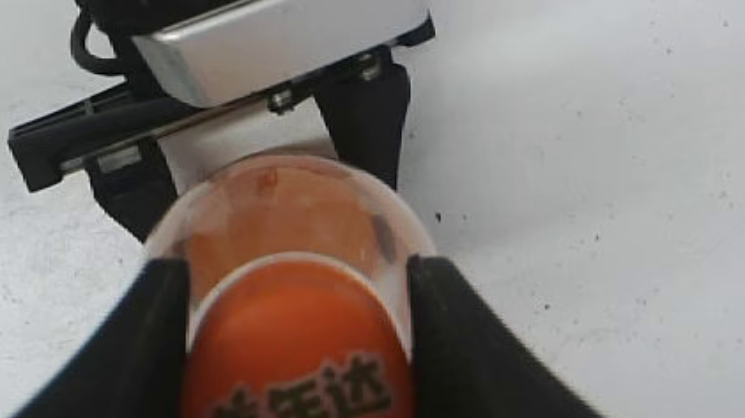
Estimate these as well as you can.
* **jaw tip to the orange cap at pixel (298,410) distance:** 0.024 meters
